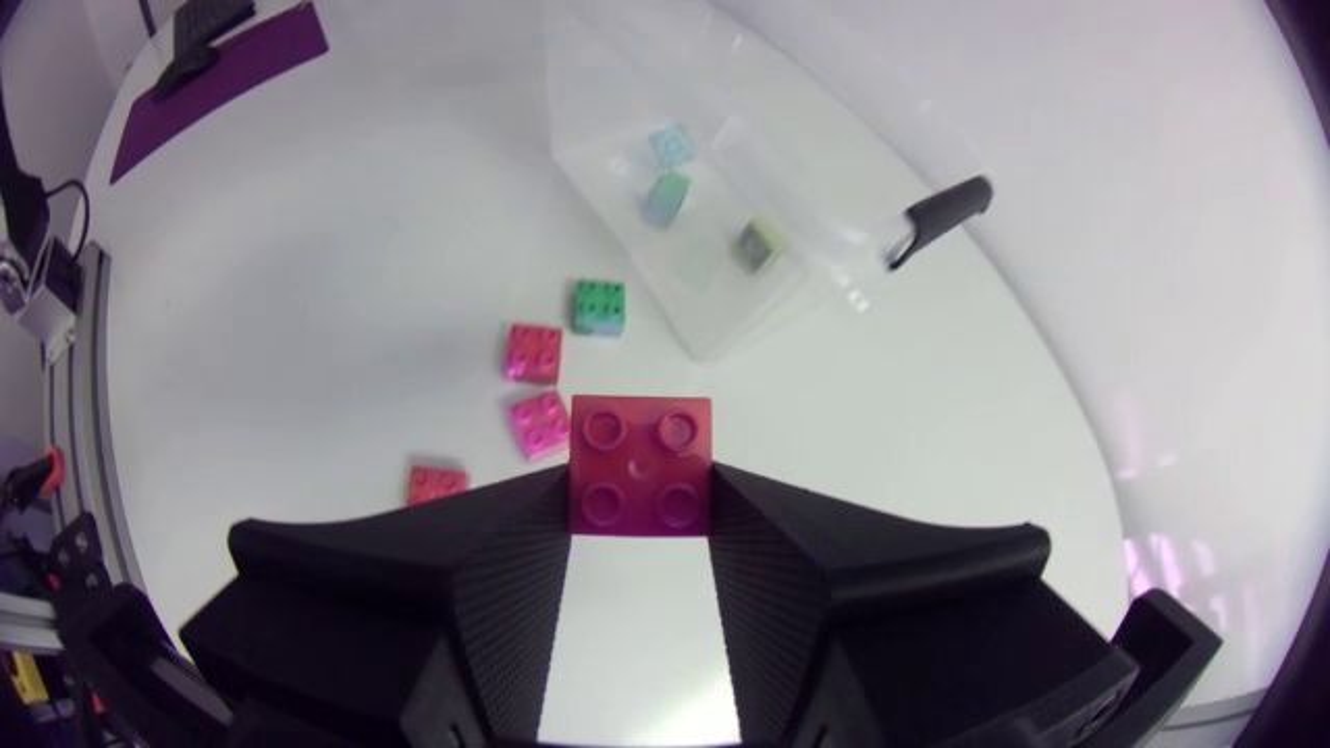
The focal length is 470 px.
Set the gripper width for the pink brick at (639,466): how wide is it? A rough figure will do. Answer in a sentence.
The span of the pink brick at (639,466) from edge to edge is 3 cm.
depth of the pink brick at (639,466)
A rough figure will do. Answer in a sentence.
From where the picture was taken, the pink brick at (639,466) is about 10 cm away.
